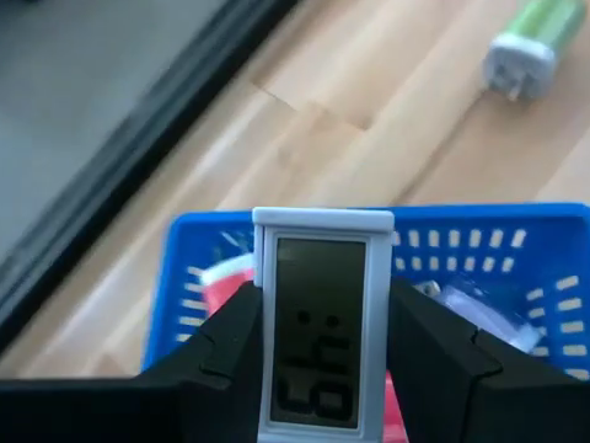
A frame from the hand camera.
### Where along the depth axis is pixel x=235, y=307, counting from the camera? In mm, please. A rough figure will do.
86mm

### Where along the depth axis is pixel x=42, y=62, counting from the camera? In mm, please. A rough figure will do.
1844mm

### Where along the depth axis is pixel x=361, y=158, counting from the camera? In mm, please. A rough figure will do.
212mm

